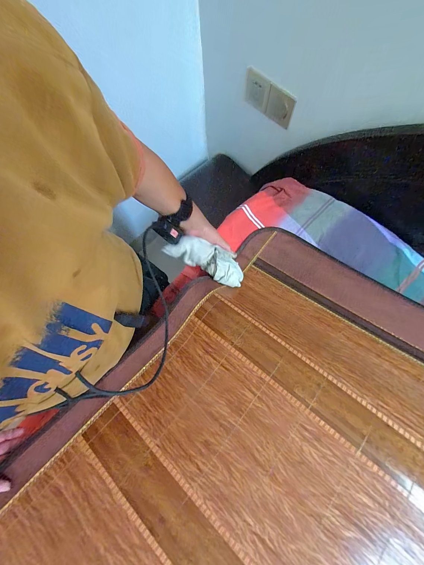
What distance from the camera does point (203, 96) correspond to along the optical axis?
2.617ft

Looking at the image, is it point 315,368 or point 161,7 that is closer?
point 315,368

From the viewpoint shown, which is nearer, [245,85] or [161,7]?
[161,7]

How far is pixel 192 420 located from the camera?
1.293 ft

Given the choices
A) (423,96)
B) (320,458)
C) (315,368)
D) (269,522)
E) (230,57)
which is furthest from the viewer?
(230,57)

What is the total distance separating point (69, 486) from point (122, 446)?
0.283 feet

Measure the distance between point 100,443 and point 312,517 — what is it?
334 millimetres

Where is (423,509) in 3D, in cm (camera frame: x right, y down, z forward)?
(29.6, 31.8, 32.5)

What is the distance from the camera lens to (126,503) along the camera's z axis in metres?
0.340

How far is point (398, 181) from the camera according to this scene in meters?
0.548

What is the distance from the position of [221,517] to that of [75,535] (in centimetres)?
20.4

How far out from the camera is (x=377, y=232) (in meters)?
0.635

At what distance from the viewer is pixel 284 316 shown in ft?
1.720

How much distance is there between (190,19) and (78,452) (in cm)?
90.5

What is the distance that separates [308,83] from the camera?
1.823 feet

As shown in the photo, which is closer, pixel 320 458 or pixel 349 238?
pixel 320 458

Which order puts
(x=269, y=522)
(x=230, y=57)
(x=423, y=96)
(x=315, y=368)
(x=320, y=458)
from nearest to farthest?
(x=269, y=522) < (x=320, y=458) < (x=315, y=368) < (x=423, y=96) < (x=230, y=57)

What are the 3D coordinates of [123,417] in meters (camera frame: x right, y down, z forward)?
(-0.151, 0.230, 0.395)

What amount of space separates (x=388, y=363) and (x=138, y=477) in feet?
1.660

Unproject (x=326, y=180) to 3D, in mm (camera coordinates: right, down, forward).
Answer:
(335, -298, 675)

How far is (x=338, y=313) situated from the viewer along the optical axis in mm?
548

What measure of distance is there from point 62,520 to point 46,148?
0.476 metres

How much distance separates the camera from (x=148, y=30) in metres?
0.550
